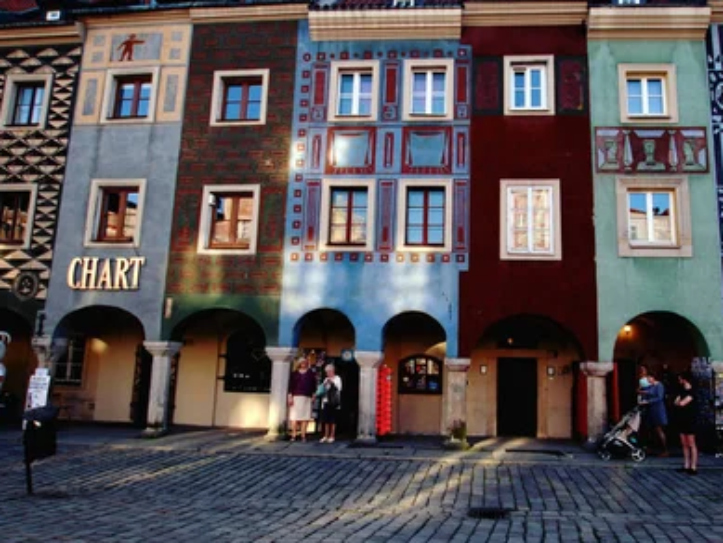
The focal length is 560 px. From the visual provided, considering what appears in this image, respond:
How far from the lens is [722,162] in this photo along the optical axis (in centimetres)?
1394

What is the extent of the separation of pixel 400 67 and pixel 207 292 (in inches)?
328

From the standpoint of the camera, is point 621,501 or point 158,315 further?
point 158,315

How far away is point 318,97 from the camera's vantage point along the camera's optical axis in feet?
54.3

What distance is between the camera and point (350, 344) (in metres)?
17.5

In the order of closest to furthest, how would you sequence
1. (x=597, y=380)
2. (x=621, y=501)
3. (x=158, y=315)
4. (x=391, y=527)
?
(x=391, y=527)
(x=621, y=501)
(x=597, y=380)
(x=158, y=315)

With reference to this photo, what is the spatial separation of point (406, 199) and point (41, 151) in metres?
11.2

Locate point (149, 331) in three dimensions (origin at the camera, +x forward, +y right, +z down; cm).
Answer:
(1631, -573, 168)

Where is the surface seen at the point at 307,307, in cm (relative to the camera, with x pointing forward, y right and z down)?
(1542, -138, 98)

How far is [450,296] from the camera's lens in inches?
574

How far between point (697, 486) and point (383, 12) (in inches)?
553

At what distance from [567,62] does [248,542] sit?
14423 mm

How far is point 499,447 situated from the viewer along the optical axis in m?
13.9

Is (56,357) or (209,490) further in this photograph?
(56,357)

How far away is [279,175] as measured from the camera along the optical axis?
53.6 ft

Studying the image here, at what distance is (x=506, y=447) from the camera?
13.8m

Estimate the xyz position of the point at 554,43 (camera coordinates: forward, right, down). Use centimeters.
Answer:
(1545, 548, -643)

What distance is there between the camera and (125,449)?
44.6 ft

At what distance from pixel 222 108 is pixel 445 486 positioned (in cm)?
1278

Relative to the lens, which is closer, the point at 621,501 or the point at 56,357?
the point at 621,501

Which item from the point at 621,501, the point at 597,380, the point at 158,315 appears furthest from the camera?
the point at 158,315

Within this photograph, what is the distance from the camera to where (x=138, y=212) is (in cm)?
1699

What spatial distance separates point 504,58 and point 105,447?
14330mm
